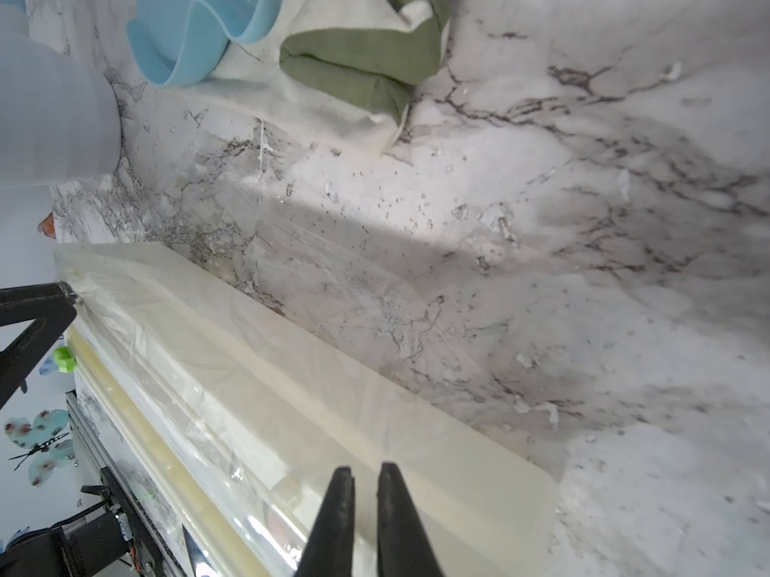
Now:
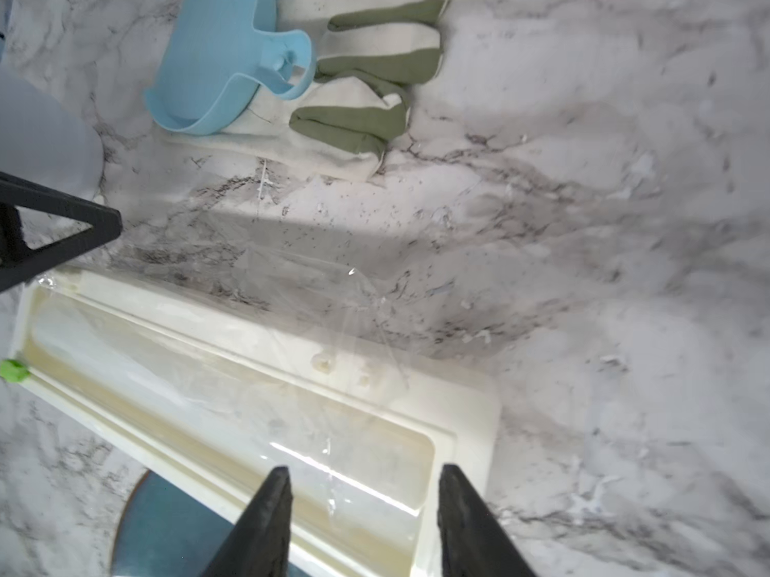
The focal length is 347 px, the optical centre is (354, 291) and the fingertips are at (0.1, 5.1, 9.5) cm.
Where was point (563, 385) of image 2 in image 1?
[674, 517]
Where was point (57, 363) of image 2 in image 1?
[93, 361]
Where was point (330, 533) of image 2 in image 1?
out of view
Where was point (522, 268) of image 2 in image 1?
[629, 326]
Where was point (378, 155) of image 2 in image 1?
[396, 115]
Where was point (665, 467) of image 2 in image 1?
out of view
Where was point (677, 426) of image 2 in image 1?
out of view
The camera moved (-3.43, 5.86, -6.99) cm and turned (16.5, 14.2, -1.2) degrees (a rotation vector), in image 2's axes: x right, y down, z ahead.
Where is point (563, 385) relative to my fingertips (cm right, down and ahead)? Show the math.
Same point in image 1: (674, 517)
Lens distortion: small
Corrected for the turn = (674, 517) rotated by (-16.5, -14.2, 1.2) degrees = (591, 634)
Disparity in y = 634 − 385 = 249 px
Pixels from centre = 634 − 291 = 343 px
Depth = (focal length × move down − pixels from centre × move ahead) ÷ disparity = (347 × 5.86 − 343 × (-6.99)) ÷ 249 = (2033.42 − (-2397.57)) ÷ 249 = 4430.99 ÷ 249 = 17.8 cm
Right of the camera ≈ 10.7 cm
Down from the camera ≈ 4.5 cm
From the fingertips = (right, down, depth) − fingertips = (10.7, 4.5, 17.8) − (0.1, 5.1, 9.5) = (10.6, -0.6, 8.3) cm
Between the fingers? no
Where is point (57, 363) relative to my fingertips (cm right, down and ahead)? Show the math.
Same point in image 1: (93, 361)
Lens distortion: small
Corrected for the turn = (93, 361) rotated by (-16.5, -14.2, 1.2) degrees = (-133, 507)
Disparity in x = -133 − 57 = -190 px
Pixels from centre = -133 − 354 = -487 px
Depth = (focal length × move right − pixels from centre × move ahead) ÷ disparity = (347 × (-3.43) − (-487) × (-6.99)) ÷ (-190) = (-1190.21 − 3404.13) ÷ (-190) = -4594.34 ÷ (-190) = 24.2 cm
Right of the camera ≈ -20.8 cm
Down from the camera ≈ 4.7 cm
From the fingertips = (right, down, depth) − fingertips = (-20.8, 4.7, 24.2) − (0.1, 5.1, 9.5) = (-20.9, -0.4, 14.7) cm
Between the fingers? no
